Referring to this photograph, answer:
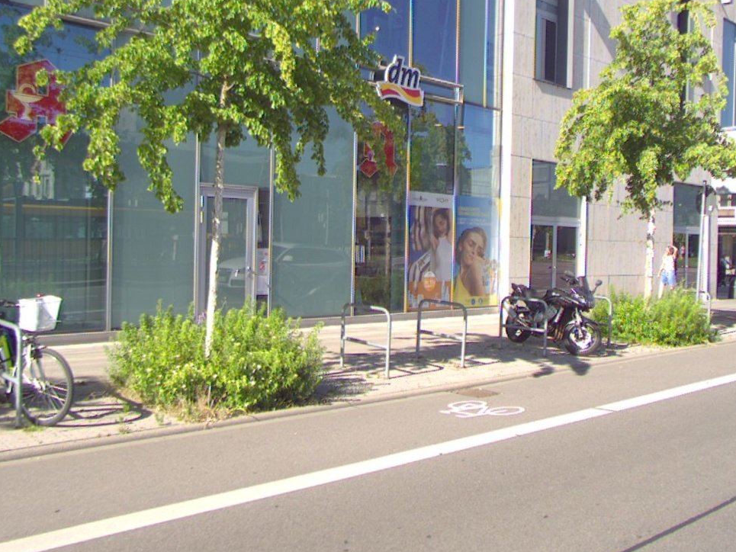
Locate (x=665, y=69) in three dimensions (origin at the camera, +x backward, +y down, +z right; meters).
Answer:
(-16.00, -4.12, 6.13)

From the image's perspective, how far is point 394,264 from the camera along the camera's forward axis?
67.3 feet

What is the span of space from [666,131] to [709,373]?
702 centimetres

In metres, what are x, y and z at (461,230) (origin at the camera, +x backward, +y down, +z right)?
(-16.73, -0.97, 2.02)

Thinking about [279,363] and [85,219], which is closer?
[279,363]

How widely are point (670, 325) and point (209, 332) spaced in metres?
9.64

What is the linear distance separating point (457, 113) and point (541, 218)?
3.72 m

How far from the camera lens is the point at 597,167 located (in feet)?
50.6

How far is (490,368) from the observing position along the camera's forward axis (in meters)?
10.4

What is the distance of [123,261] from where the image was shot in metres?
11.2

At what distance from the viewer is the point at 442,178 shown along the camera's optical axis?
1961 centimetres

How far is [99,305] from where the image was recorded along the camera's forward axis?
11.1 metres

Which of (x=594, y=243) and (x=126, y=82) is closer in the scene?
(x=126, y=82)

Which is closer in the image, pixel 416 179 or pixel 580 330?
pixel 580 330

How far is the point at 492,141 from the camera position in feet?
58.1

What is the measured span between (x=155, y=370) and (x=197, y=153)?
218 inches

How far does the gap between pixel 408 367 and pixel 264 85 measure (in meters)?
4.15

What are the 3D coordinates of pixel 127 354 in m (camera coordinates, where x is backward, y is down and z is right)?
(-8.02, 0.81, -2.59)

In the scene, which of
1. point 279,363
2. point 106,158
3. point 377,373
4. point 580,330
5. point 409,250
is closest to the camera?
point 106,158

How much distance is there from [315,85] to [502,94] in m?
10.3

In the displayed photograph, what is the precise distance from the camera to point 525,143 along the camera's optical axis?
17.9 metres

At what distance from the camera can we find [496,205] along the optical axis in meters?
17.6

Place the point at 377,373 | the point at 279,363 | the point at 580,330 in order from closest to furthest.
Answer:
the point at 279,363 → the point at 377,373 → the point at 580,330
